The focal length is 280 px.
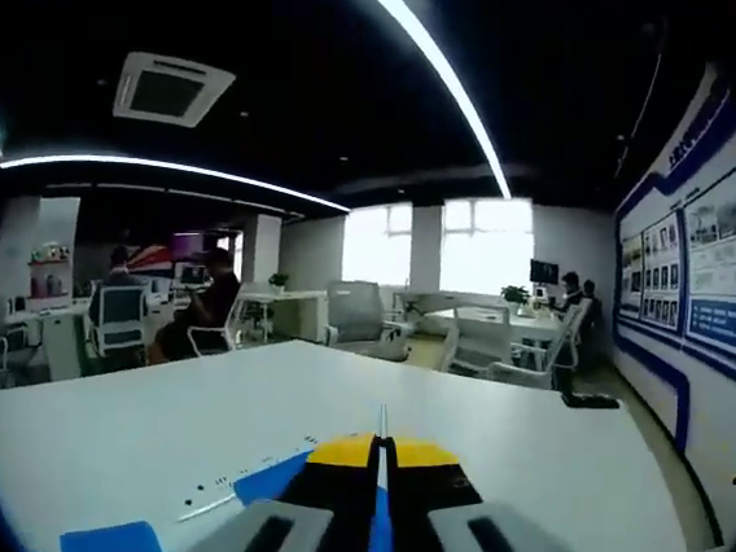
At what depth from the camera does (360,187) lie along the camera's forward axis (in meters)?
4.198

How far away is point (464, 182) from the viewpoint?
12.168ft

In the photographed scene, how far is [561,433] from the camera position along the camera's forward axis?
35.5 centimetres

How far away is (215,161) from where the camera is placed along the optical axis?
9.638 ft

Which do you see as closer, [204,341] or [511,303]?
[204,341]

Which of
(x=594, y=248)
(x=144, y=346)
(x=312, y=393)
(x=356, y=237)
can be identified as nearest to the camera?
(x=312, y=393)

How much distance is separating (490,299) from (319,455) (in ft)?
14.399

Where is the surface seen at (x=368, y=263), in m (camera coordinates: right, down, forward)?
(0.012, -0.227, 5.036)

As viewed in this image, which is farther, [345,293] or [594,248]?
[594,248]

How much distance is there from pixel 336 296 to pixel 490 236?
3.120m

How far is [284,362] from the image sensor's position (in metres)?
0.783

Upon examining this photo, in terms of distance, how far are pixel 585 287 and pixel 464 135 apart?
278.8cm

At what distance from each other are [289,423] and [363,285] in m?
1.802

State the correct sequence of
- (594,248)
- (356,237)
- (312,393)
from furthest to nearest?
(356,237)
(594,248)
(312,393)

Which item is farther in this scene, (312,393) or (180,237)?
(180,237)

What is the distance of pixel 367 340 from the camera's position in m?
2.025

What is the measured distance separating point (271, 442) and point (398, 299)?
4.432m

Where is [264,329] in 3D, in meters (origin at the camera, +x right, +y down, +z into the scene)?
(-1.694, 0.847, 4.177)

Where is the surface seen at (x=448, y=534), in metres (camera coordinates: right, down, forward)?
(0.018, 0.056, 0.038)

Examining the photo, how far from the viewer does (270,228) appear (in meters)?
5.575

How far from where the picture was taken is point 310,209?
5398mm

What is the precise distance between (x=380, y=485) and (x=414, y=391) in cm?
34.8

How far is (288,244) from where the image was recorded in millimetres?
5828
